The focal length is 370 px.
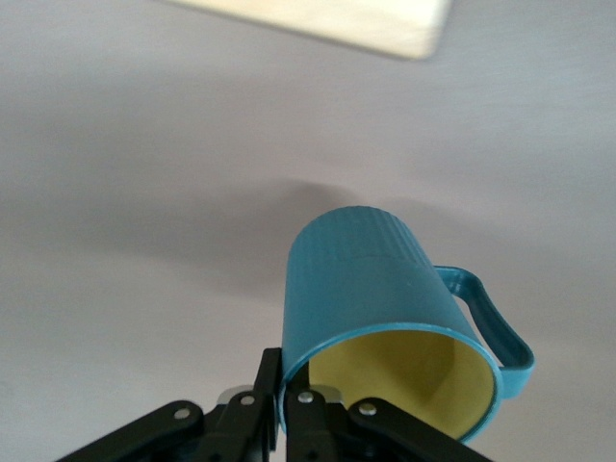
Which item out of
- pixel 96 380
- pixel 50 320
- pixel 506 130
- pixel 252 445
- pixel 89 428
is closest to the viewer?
pixel 252 445

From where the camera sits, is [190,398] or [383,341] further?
[190,398]

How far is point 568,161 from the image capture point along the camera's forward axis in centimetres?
25.2

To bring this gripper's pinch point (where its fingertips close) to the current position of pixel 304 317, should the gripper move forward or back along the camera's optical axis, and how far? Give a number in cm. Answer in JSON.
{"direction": "back", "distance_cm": 2.2}

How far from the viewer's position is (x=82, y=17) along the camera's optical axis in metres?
0.229

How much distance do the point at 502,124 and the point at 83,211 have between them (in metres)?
0.305

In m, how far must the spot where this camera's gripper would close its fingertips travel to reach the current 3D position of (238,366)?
0.186

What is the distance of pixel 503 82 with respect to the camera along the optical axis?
0.236 meters

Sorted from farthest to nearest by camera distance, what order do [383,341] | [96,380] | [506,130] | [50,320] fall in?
[96,380]
[50,320]
[506,130]
[383,341]

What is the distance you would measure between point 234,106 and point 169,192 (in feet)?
0.260

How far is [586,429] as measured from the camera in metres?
0.341

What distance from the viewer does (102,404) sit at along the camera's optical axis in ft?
1.158

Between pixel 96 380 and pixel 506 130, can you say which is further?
pixel 96 380

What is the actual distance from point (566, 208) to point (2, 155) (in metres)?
0.406

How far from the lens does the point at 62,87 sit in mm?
245

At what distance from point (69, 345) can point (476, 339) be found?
1.124 ft

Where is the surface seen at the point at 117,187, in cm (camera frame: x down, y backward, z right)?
(-3.3, -27.0, -14.0)

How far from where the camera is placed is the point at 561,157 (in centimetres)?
25.1

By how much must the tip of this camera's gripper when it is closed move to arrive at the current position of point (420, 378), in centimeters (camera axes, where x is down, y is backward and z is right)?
(1.3, -1.9, 6.5)

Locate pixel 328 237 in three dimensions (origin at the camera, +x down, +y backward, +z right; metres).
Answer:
(0.002, -0.181, 0.009)

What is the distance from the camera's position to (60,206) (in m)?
0.278

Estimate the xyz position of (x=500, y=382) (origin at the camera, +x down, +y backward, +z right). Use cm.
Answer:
(5.5, -13.5, 6.9)

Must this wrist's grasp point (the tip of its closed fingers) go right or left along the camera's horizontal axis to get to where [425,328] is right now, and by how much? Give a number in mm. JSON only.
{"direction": "right", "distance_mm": 49}

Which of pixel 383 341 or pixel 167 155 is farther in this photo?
pixel 167 155

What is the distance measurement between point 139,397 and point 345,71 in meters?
0.335

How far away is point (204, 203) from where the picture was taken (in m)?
0.275

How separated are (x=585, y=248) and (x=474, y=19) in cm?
18.4
